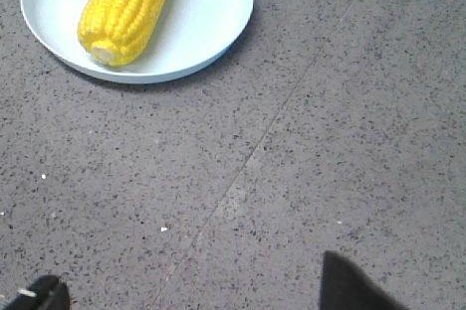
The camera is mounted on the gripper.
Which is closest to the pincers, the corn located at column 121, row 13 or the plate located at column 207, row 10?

corn

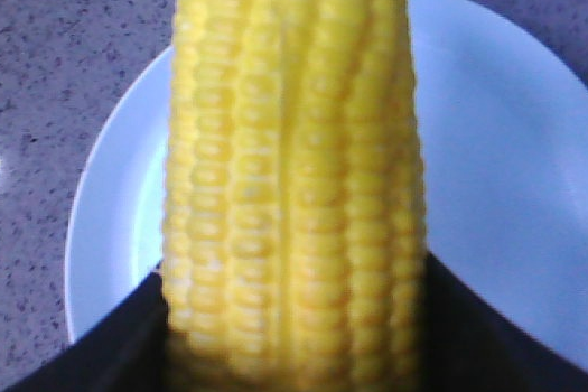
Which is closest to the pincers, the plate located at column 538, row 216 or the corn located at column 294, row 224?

corn

